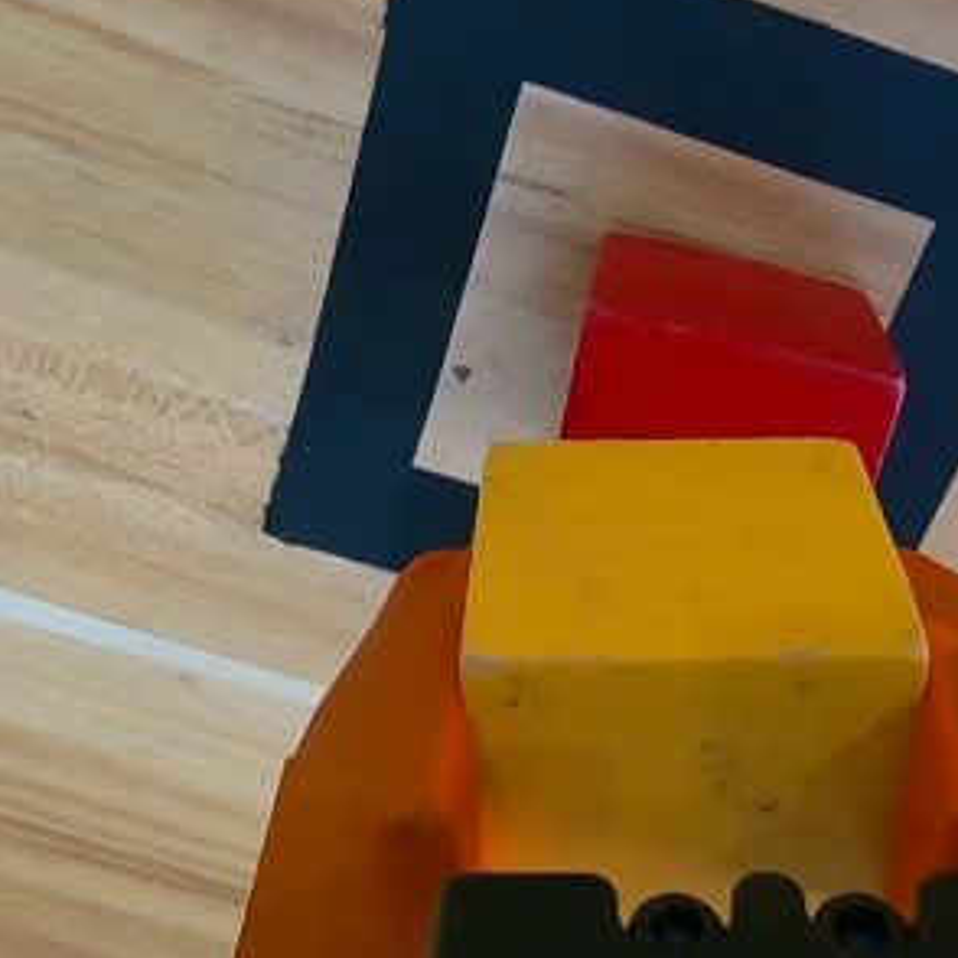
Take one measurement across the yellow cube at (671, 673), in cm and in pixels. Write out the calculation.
True size ≈ 4.2 cm
Opposite edges: (460, 678), (930, 669)
Size in pixels = √((930 - 460)² + (678 - 669)²) = 470 px
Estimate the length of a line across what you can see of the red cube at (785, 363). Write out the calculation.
True size ≈ 3.9 cm
Opposite edges: (582, 334), (904, 380)
Size in pixels = √((904 - 582)² + (380 - 334)²) = 325 px
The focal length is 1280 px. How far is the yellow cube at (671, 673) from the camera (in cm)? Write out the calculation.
Distance = focal length × true size / size in pixels = 1280 × 4.2 / 470 = 11.4 cm
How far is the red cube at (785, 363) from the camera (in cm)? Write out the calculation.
Distance = focal length × true size / size in pixels = 1280 × 3.9 / 325 = 15.4 cm
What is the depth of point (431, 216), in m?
0.187
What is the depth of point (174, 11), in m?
0.176
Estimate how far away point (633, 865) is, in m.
0.128
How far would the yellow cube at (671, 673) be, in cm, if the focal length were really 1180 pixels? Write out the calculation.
Distance = focal length × true size / size in pixels = 1180 × 4.2 / 470 = 10.5 cm
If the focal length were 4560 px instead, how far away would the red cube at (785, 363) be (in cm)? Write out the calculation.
Distance = focal length × true size / size in pixels = 4560 × 3.9 / 325 = 54.7 cm
